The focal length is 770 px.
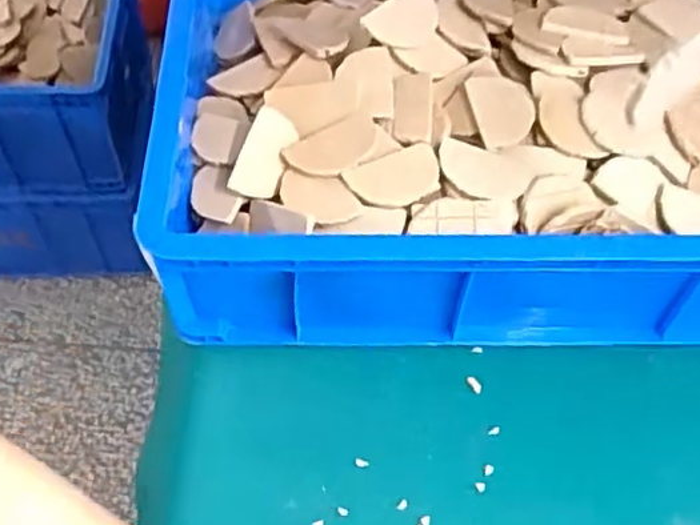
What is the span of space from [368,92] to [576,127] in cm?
15.8

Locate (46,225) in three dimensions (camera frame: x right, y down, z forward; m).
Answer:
(-0.564, -0.063, 1.452)

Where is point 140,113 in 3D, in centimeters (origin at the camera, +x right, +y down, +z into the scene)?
(-39.5, -27.2, 151.4)

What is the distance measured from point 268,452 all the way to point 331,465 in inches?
1.79

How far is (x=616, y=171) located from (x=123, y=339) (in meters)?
1.11

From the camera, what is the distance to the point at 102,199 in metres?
1.42

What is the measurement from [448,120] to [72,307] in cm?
113.3

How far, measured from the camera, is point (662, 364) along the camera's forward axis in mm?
588

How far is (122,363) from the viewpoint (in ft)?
4.72

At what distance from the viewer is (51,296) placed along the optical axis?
154.0 cm

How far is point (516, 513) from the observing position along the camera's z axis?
1.702ft

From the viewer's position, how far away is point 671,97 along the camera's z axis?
0.46 metres

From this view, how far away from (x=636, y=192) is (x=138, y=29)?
1.25 metres

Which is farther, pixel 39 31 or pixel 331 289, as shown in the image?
pixel 39 31

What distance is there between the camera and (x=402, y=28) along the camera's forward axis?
25.56 inches

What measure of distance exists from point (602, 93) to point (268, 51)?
0.27 metres

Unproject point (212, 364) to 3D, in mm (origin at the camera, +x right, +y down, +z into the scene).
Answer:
(-103, 77, 574)

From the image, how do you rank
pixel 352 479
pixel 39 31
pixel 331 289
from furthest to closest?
pixel 39 31 → pixel 331 289 → pixel 352 479

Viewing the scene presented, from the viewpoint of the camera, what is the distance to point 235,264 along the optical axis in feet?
1.64

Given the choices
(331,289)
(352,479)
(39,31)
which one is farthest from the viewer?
(39,31)

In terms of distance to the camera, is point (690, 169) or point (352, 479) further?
point (690, 169)

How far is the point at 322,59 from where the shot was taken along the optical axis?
0.63m

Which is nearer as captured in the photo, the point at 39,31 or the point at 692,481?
the point at 692,481
